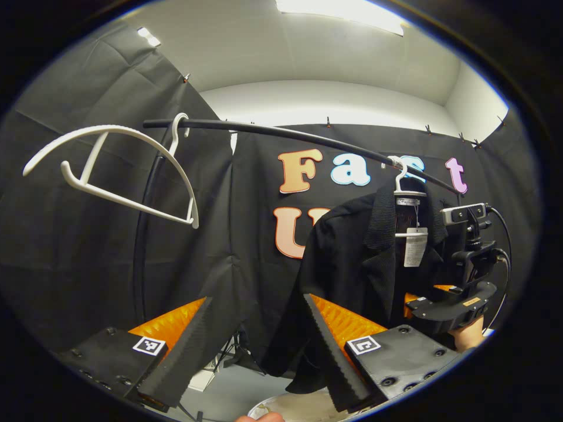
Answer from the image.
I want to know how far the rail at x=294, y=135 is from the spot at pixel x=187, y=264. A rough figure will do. 32 inches
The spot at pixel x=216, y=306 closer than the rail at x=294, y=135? No
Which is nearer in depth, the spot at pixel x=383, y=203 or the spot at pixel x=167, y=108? The spot at pixel x=383, y=203
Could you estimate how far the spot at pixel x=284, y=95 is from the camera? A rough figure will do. 76 inches
